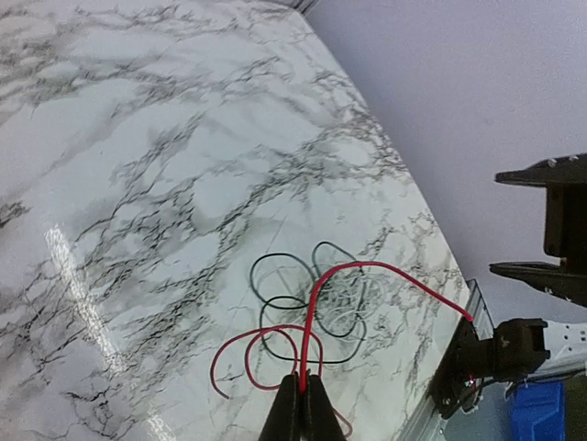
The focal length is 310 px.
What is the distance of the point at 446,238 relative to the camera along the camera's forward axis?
600 mm

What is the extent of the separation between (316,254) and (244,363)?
0.139 m

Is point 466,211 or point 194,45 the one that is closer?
point 194,45

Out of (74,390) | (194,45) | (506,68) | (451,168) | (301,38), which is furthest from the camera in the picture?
(451,168)

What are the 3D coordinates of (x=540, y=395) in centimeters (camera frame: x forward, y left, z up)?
(47.1, -53.5, -37.3)

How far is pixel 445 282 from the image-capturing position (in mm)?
488

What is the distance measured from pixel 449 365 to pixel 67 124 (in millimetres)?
560

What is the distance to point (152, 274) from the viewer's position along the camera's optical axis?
0.216 meters

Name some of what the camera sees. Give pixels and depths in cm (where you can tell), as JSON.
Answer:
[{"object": "red wire", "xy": [400, 271]}, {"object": "counter", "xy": [138, 184], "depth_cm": 23.4}]

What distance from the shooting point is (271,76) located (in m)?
0.403

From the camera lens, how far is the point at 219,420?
20.1cm

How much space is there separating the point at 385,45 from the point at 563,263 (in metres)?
0.539

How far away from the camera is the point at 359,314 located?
0.332 meters

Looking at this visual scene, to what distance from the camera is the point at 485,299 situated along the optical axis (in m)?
0.587

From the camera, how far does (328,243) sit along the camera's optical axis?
34.5 centimetres

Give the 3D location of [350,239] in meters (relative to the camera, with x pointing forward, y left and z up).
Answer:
(0.371, -0.062, -0.015)

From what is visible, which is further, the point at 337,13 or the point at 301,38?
the point at 337,13

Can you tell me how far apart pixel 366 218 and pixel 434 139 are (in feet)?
0.904
